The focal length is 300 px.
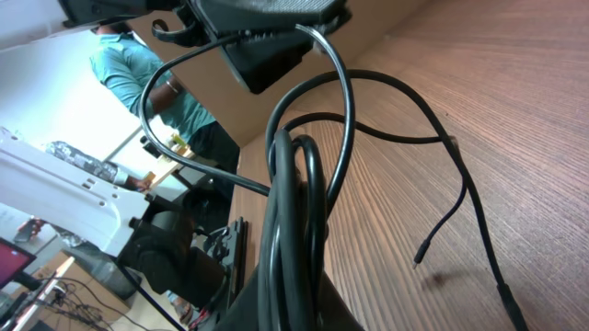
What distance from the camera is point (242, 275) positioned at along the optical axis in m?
0.431

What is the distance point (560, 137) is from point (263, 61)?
0.273 meters

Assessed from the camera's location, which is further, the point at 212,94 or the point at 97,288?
the point at 97,288

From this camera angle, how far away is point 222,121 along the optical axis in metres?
0.858

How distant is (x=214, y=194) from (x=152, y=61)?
3.992ft

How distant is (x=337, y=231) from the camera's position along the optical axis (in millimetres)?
371

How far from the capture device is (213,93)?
0.816 metres

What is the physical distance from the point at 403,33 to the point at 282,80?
12.49 inches

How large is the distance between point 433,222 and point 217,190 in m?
2.213

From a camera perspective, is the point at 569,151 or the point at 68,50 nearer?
the point at 569,151

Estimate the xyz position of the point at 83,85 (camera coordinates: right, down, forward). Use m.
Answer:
(-1.589, -0.612, 2.257)

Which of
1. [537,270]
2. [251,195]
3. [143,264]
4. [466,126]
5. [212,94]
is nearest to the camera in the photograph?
[537,270]

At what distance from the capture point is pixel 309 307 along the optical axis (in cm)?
6.4

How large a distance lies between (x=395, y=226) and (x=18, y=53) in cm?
287.2

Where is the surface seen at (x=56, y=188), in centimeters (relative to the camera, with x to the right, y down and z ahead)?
(-23.7, 2.4, 29.8)

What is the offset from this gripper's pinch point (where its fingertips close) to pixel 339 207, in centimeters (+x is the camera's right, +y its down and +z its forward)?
(6.4, 2.2, 30.7)

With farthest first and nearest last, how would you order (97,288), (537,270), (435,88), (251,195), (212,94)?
(97,288) > (212,94) > (251,195) > (435,88) > (537,270)

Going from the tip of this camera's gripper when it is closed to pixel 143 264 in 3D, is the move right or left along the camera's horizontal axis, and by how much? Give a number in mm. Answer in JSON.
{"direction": "left", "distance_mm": 162}

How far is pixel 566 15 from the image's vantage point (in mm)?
372

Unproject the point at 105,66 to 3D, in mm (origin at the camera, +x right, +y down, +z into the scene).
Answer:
(-813, -430, 1293)

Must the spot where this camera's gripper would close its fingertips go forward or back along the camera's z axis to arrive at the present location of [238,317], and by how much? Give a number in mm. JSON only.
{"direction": "back", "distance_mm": 35}

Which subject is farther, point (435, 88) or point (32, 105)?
point (32, 105)

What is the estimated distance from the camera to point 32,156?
297 mm

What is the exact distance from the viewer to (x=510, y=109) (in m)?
0.324

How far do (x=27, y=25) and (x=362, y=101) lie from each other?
491 millimetres

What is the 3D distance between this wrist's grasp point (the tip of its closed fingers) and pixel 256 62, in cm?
13.8

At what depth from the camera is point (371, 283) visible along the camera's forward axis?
11.31 inches
